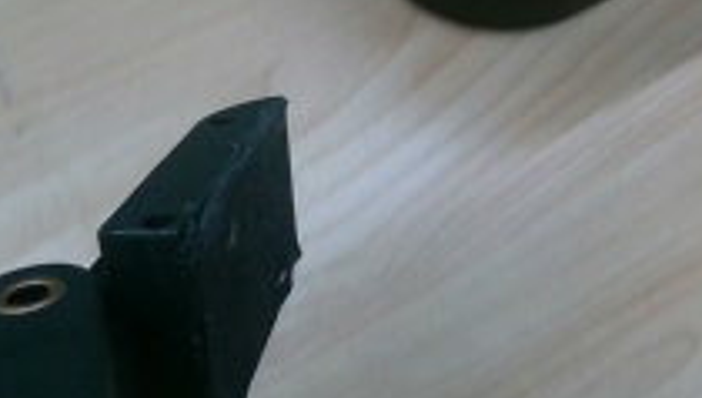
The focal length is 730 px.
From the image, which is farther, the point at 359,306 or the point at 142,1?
the point at 142,1

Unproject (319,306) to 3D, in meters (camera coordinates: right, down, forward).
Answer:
(-0.007, 0.027, 0.189)

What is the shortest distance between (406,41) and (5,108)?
11.8cm

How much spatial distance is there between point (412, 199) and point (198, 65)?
0.078 m

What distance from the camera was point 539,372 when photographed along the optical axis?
0.578ft

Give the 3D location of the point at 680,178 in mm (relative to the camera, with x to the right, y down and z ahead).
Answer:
(94, -6, 195)

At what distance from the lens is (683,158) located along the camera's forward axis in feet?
0.649

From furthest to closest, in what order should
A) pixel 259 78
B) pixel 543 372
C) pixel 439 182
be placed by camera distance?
pixel 259 78 > pixel 439 182 > pixel 543 372

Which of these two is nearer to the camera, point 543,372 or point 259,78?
point 543,372

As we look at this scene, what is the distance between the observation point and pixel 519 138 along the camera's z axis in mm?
205

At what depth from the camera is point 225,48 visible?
228 mm

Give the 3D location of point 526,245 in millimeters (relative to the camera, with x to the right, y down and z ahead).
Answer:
(47, 13, 191)

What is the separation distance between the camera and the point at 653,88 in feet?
0.686

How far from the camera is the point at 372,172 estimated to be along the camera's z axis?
0.205m

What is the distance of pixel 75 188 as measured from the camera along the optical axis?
0.211 meters

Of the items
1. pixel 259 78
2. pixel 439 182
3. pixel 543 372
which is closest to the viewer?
pixel 543 372

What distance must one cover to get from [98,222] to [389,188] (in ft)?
0.255

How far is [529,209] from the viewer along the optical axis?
19.6cm

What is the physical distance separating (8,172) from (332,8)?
0.341ft

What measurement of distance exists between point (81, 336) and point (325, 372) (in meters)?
0.117

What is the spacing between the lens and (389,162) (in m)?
0.206

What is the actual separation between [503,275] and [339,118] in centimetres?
6.6

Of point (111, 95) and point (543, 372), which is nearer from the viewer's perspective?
point (543, 372)
